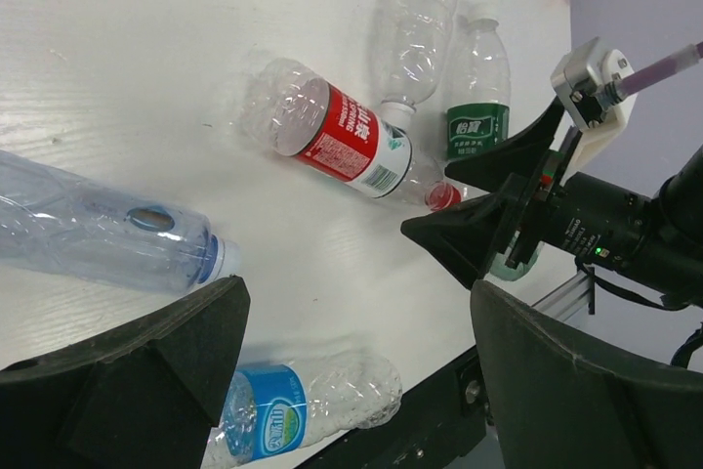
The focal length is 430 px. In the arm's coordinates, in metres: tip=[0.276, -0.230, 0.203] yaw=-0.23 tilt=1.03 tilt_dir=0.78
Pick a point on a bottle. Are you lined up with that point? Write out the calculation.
Bottle: at (41, 220)
Going straight down, the gripper lands at: (201, 250)
Error right in the image ≈ -0.081 m
Error up in the image ≈ 0.021 m
Image right, in the arm's axes = (cos(yaw), sin(yaw)) = (cos(-0.23), sin(-0.23)) = (0.974, -0.228)
Image up, in the arm's axes = (-sin(yaw), cos(yaw)) = (0.228, 0.974)
Move = error right × image right + error up × image up = -0.081 × (0.974, -0.228) + 0.021 × (0.228, 0.974) = (-0.074, 0.039) m
Target = tip + move = (0.276, -0.230) + (-0.074, 0.039) = (0.202, -0.191) m
Length of the move = √((-0.074)² + 0.039²) = 0.084 m
Lined up (within 0.02 m)? 0.084 ≥ 0.02, so no
